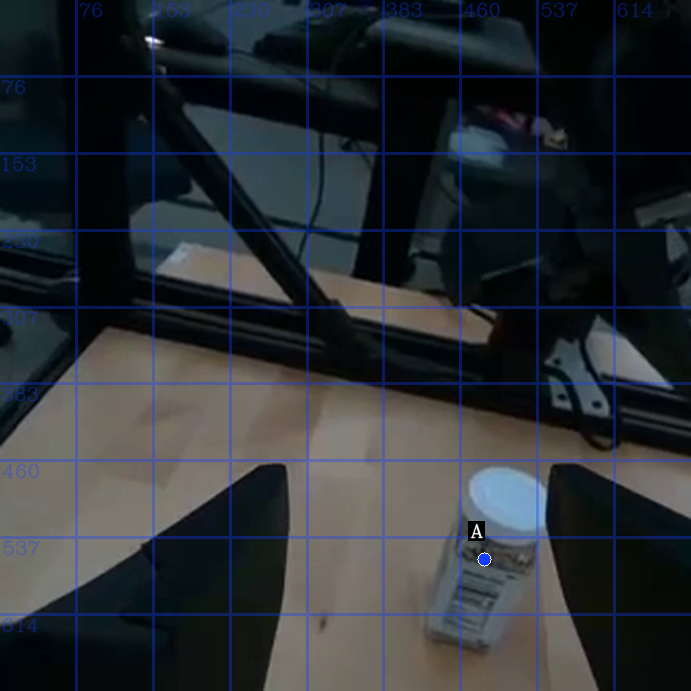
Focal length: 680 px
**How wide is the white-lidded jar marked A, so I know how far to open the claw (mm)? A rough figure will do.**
45mm

